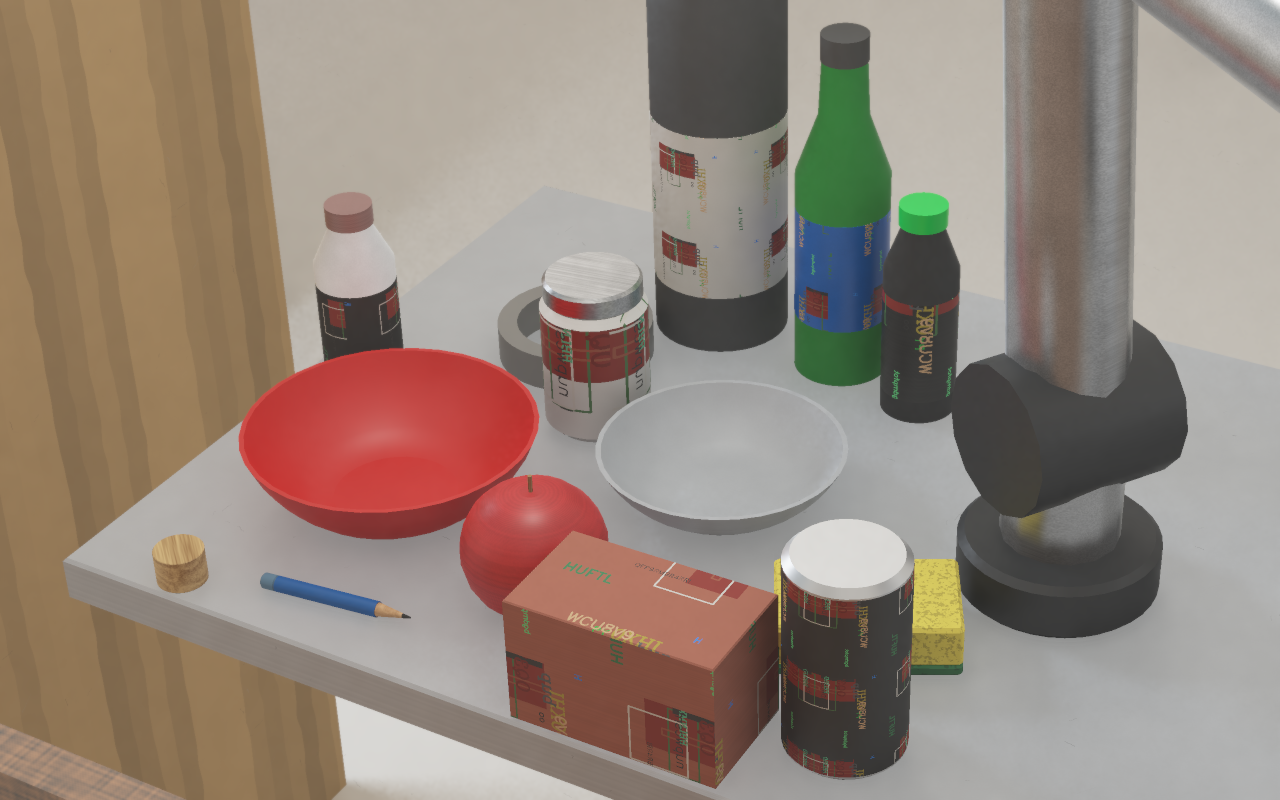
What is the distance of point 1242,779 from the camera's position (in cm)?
125.8

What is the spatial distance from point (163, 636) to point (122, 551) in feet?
1.904

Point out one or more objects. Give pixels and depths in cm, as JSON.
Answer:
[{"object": "bowl", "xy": [389, 440], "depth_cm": 153.3}, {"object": "bottle", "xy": [355, 281], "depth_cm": 153.5}]

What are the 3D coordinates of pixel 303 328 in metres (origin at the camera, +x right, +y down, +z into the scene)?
(-0.413, -0.088, 3.047)

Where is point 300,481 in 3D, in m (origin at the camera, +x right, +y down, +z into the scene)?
(-0.204, 0.049, 1.490)

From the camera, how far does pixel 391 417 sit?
1538 millimetres

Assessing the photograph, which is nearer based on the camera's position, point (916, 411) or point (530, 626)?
point (530, 626)

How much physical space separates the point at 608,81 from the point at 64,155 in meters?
1.904

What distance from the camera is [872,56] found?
365.9 centimetres

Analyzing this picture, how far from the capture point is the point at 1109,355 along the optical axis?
1295mm

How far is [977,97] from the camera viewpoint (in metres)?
3.532

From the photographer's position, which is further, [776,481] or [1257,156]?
[1257,156]

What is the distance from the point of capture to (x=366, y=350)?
1563 millimetres

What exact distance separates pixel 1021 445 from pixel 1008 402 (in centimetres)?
2.4

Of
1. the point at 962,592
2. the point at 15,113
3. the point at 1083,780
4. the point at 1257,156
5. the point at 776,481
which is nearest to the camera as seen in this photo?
the point at 1083,780

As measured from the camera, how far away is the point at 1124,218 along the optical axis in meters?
1.266

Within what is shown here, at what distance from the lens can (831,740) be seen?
4.098 ft

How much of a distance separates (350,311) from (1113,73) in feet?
1.757
